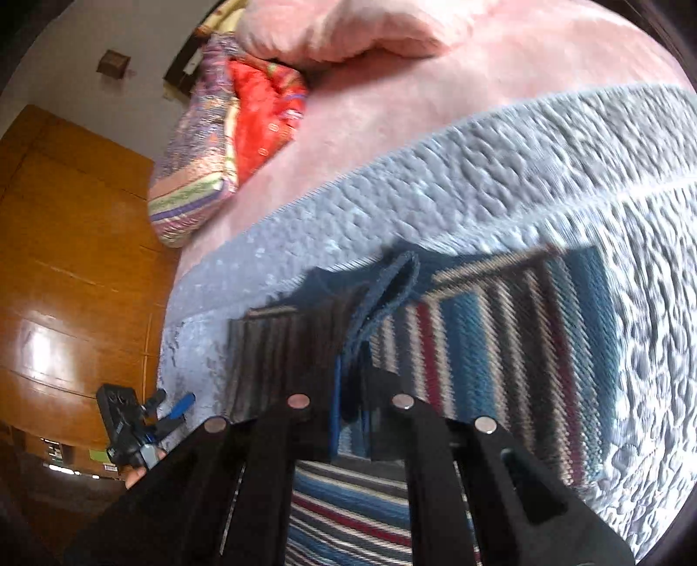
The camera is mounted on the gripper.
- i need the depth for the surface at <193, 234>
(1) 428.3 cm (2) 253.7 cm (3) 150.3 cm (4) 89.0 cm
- 4
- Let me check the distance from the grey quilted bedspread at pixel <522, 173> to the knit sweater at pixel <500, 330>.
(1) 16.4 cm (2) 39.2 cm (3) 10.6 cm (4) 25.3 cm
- 1
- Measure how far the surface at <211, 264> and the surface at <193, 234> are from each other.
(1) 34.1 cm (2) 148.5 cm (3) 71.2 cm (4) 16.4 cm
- 1
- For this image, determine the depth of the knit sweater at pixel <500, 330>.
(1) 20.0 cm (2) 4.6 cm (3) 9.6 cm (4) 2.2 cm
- 1
